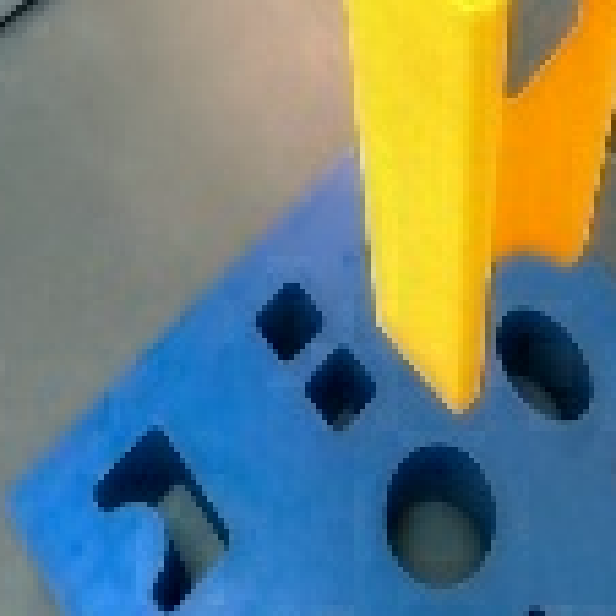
Find the depth of the spot at pixel [84, 318].
(a) 231 mm
(b) 439 mm
-> b
Could you check if the spot at pixel [188, 564] is closer to the camera than 200 mm?
(a) Yes
(b) No
-> b
Need depth of the spot at pixel [182, 133] from the camera.
(a) 256 mm
(b) 478 mm
-> b
Which has the larger distance to the camera, the spot at pixel [133, 346] or the spot at pixel [302, 433]?
(a) the spot at pixel [302, 433]
(b) the spot at pixel [133, 346]
-> b
